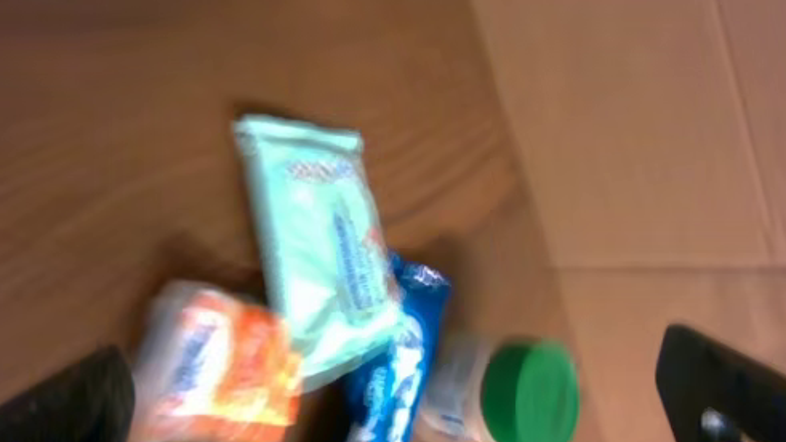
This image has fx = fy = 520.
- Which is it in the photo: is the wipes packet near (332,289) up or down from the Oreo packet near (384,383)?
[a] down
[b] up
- b
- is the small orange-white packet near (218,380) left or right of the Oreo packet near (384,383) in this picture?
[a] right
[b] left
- b
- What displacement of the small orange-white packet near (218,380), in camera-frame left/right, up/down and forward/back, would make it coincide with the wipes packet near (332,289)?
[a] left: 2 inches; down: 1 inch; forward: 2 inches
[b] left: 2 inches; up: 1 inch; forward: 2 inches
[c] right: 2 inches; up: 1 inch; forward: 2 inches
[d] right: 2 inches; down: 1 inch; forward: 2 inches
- c
